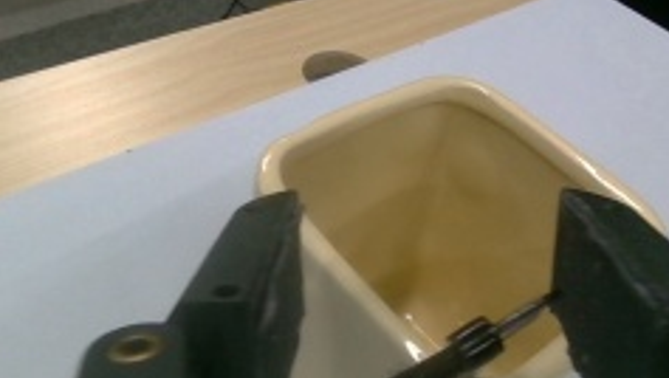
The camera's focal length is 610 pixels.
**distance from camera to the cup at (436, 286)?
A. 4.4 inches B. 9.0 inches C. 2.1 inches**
B. 9.0 inches

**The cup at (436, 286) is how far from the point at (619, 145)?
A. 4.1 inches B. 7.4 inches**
B. 7.4 inches

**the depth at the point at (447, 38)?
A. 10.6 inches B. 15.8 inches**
B. 15.8 inches

